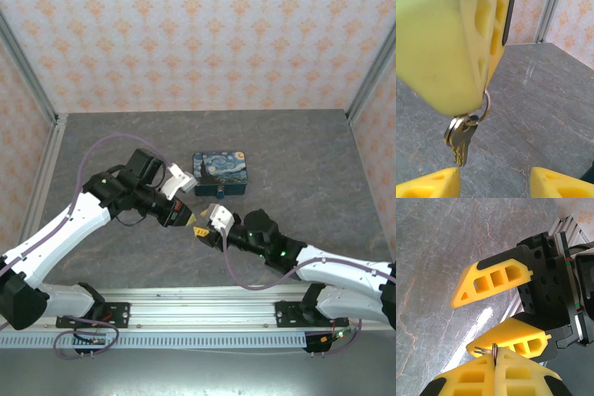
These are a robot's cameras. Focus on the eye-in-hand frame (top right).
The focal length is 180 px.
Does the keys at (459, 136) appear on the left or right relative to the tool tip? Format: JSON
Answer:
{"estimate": "left"}
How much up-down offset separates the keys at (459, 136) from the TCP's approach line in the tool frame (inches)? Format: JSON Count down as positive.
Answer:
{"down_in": -1.3}
